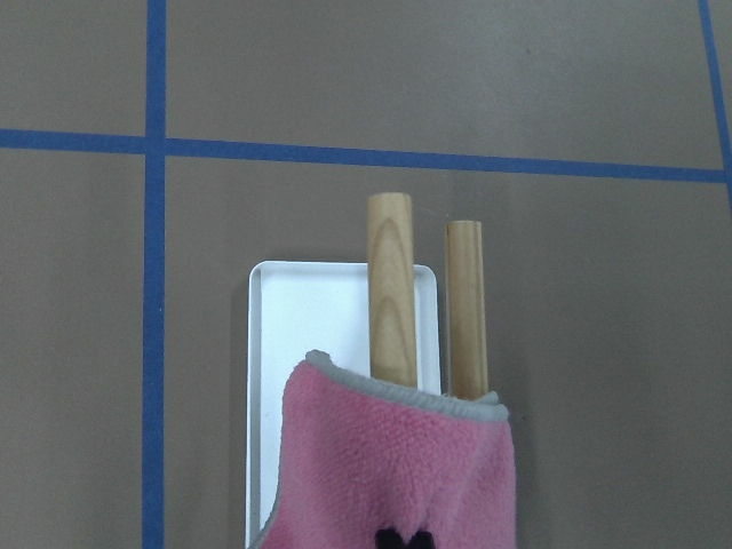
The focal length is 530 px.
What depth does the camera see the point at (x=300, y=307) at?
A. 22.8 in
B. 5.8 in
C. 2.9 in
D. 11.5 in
D
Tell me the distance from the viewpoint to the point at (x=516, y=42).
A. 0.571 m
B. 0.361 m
B
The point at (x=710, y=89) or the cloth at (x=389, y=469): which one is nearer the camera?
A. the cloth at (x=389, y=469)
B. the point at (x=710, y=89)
A
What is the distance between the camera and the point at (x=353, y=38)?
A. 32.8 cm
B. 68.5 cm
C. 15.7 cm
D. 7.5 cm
A
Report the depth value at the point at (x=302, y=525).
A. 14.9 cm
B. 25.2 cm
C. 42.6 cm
A
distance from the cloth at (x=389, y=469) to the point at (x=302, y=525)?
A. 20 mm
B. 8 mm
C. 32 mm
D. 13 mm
C
